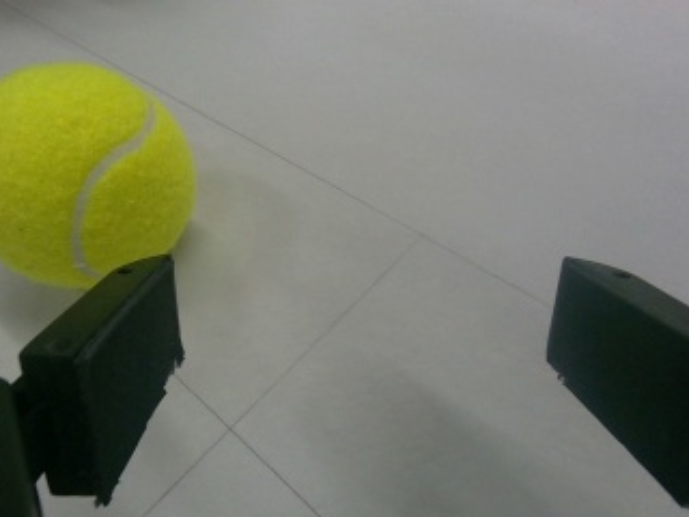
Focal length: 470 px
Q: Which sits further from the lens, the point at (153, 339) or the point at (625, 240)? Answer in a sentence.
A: The more distant is the point at (625, 240).
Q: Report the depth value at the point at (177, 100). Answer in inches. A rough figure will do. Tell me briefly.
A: Looks like 9 inches.
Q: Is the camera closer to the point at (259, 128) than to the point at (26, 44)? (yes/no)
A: Yes.
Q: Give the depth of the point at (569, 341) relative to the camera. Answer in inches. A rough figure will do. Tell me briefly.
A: 4 inches, roughly.
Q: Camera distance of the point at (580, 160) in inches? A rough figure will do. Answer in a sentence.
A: It's roughly 8 inches from the lens.
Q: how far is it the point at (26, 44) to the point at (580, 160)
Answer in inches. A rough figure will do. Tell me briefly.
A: Estimated: 12 inches.
